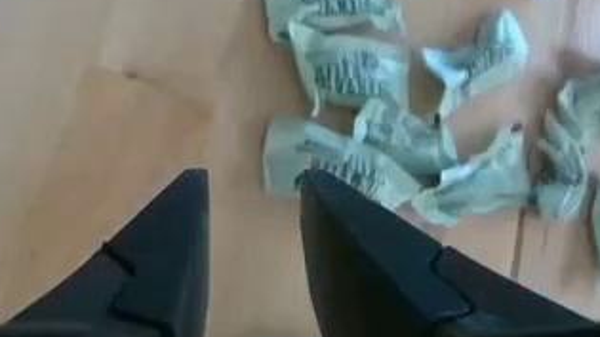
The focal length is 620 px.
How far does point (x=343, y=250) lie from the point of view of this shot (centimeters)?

8.6 cm

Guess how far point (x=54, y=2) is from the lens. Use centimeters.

18.5 cm

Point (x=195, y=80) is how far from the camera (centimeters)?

20.5 cm

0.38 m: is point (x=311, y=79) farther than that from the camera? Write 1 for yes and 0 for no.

0

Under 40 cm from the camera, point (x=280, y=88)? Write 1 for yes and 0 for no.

1

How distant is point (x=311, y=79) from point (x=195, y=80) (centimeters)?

4.0 cm

